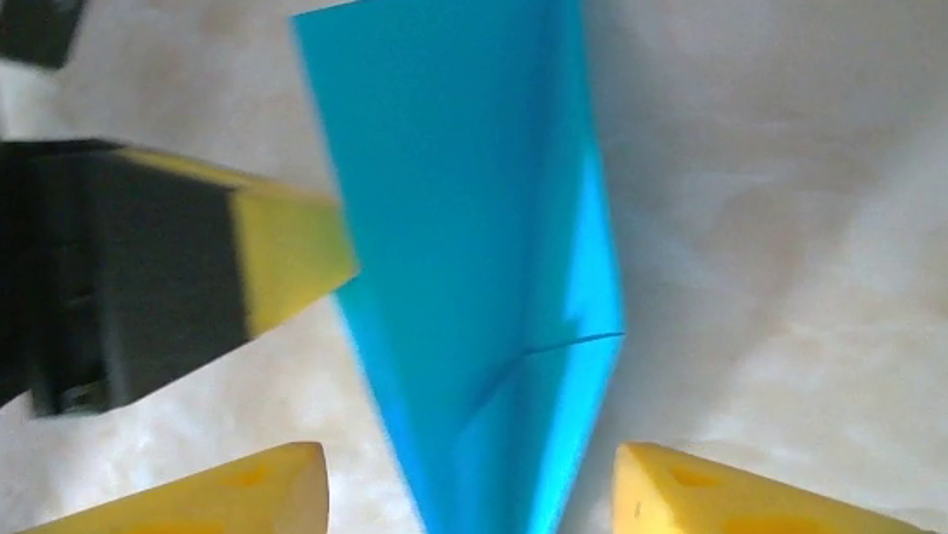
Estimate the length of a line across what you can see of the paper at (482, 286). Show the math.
True size ≈ 7.1 cm
Edges: (344, 309), (616, 265)
Apparent size = √((616 - 344)² + (309 - 265)²) = 276 px
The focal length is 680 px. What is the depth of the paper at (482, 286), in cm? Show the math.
Distance from the camera = focal length · true size / apparent size = 680 · 7.1 / 276 = 17.5 cm
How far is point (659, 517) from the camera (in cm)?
7.4
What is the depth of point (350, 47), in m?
0.148
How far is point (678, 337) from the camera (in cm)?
16.9
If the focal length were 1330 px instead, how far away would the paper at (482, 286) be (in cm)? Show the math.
Distance from the camera = focal length · true size / apparent size = 1330 · 7.1 / 276 = 34.2 cm
